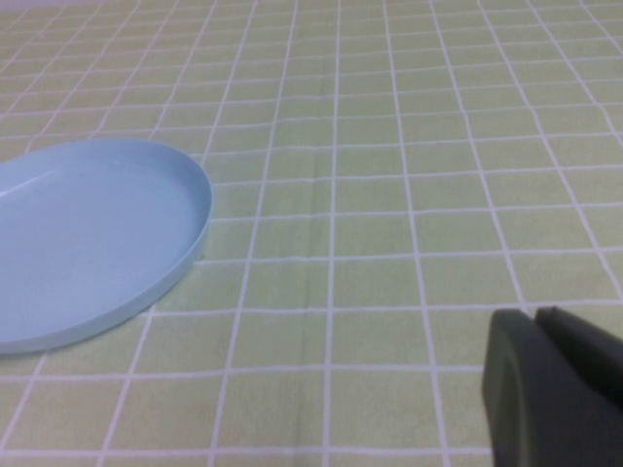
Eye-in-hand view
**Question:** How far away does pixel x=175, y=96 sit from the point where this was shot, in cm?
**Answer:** around 56.6 cm

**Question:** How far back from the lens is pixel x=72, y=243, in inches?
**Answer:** around 15.7 in

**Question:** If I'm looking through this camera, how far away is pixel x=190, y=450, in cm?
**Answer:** around 27.2 cm

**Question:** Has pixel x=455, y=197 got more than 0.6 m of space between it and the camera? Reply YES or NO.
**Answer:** NO

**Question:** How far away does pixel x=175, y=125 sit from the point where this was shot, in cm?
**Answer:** around 52.1 cm

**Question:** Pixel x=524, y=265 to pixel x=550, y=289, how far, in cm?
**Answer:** around 2.2 cm

